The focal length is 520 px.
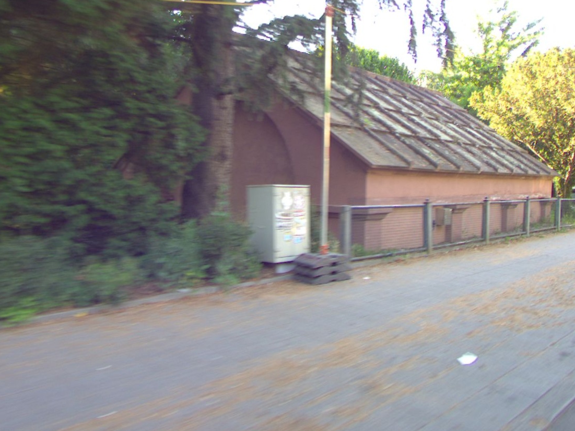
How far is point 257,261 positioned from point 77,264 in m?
2.24

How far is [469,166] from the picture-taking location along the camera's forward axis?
13.2 metres

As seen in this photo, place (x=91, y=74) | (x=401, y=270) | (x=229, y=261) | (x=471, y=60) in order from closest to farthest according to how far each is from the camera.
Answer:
(x=91, y=74) → (x=229, y=261) → (x=401, y=270) → (x=471, y=60)

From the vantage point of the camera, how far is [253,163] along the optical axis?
1276 centimetres

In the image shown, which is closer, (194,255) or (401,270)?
(194,255)

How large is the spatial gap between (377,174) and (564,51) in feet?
46.9

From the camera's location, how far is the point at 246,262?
272 inches

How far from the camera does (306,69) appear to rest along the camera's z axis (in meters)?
6.84

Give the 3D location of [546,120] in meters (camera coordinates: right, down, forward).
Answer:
(9.97, -3.58, 21.39)

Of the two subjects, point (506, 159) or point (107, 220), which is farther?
point (506, 159)

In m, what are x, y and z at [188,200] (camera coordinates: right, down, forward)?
(-1.74, -0.26, 8.94)

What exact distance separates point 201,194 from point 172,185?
141cm

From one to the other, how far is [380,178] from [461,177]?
3.83m

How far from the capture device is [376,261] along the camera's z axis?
853 centimetres

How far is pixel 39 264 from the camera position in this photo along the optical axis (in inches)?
211

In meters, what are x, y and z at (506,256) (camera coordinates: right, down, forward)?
(3.83, 0.68, 9.77)

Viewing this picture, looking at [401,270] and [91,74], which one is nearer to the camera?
[91,74]

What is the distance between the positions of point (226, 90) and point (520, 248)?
6754 millimetres

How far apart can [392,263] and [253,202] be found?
8.48ft

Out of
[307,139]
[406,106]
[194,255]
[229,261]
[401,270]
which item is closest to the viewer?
[194,255]

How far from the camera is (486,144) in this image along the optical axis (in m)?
16.8

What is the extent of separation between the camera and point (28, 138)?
495cm

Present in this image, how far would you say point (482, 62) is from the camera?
3601 cm
